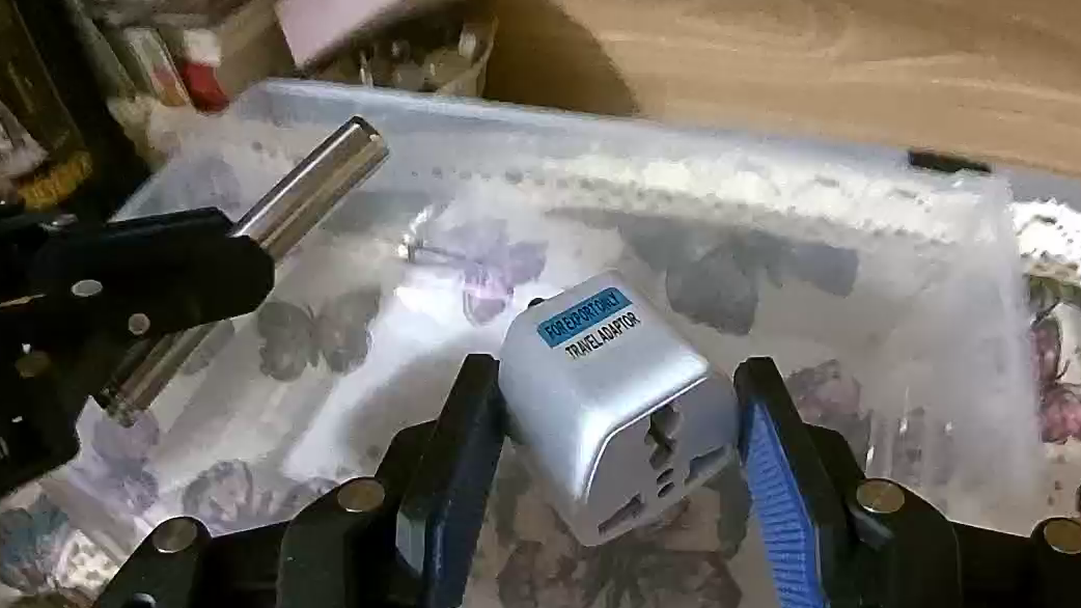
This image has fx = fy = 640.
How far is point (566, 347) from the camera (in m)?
0.10
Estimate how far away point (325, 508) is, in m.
0.07
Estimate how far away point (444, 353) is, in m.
0.21
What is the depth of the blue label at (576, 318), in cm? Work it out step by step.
Real size ~ 1.6 cm
Endpoints: (541, 337), (624, 294)
Size in pixels = sqrt((624 - 541)**2 + (337 - 294)**2) = 93 px
Distance from the camera = focal length * real size / size in pixels = 640 * 1.6 / 93 = 11.0 cm
